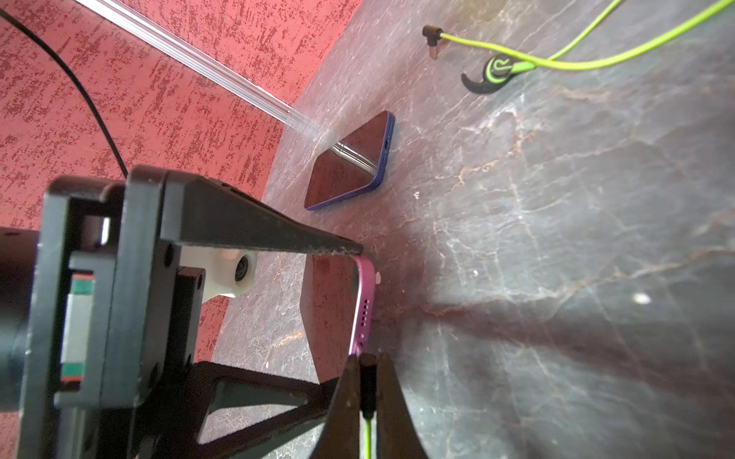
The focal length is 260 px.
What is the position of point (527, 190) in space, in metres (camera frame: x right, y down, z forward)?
(0.073, -0.014, 0.113)

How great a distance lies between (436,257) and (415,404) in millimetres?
69

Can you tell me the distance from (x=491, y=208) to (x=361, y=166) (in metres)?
0.135

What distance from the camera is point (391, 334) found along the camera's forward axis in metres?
0.152

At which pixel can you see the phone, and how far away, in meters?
[363,302], 0.112 meters

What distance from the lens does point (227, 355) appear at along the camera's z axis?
429mm

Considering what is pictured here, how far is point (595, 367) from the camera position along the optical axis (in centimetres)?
7.9

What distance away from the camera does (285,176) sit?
1.681 ft

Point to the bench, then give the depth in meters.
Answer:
(556, 278), 0.095 meters

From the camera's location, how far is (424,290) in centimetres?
14.2

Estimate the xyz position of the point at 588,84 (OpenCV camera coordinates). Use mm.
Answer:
(94, -54, 107)

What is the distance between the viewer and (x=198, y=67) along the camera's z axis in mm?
647

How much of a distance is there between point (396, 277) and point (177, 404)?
4.88 inches

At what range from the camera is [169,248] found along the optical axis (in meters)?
0.086

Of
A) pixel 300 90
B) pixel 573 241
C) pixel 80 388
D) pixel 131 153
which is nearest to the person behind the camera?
pixel 80 388

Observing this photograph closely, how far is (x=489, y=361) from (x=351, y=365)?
0.192 ft

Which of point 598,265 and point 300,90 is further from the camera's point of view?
point 300,90

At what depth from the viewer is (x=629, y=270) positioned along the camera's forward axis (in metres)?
0.080

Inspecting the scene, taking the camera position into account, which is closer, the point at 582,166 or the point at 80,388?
the point at 80,388
